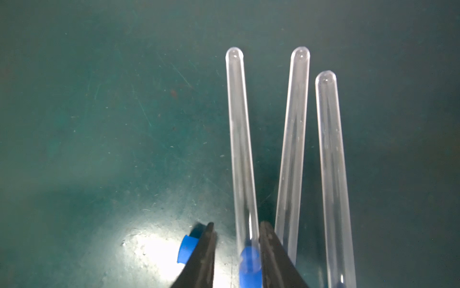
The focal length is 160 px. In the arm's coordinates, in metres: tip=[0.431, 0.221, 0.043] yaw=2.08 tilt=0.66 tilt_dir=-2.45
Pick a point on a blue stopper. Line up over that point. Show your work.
Blue stopper: at (189, 243)
Where the gripper would land: (241, 220)
Error right in the image ≈ -0.036 m
Error up in the image ≈ -0.014 m
Image right, in the arm's axes = (cos(yaw), sin(yaw)) = (cos(2.08), sin(2.08)) = (-0.487, 0.873)
Image up, in the arm's axes = (-sin(yaw), cos(yaw)) = (-0.873, -0.487)
Move = error right × image right + error up × image up = -0.036 × (-0.487, 0.873) + (-0.014) × (-0.873, -0.487) = (0.030, -0.025) m
Goal = tip + move = (0.431, 0.221) + (0.030, -0.025) = (0.461, 0.196) m
Length of the move = √(0.030² + (-0.025)²) = 0.039 m
Lined up before moving (within 0.02 m)? 0.039 ≥ 0.02, so no
